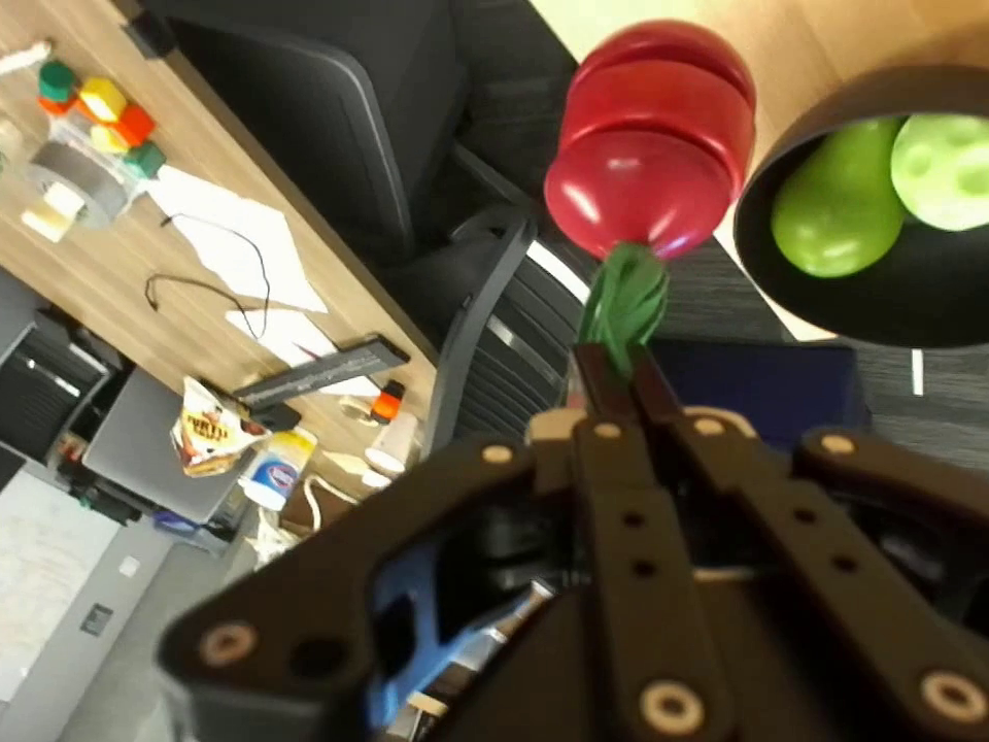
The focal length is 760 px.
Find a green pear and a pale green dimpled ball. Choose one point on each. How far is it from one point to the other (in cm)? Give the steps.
Green pear: at (838, 209), depth ≈ 39.0 cm
Pale green dimpled ball: at (970, 163), depth ≈ 33.1 cm
Gap in the image plane ≈ 3.2 cm
Depth gap = 39.0 - 33.1 = 5.9 cm
Total distance = √(gap in the image plane² + depth gap²) = √(3.2² + 5.9²) = 6.7 cm
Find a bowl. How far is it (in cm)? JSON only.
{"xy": [961, 290], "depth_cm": 43.6}
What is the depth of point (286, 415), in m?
1.880
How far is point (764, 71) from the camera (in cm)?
39.1
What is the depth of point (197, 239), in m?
1.240
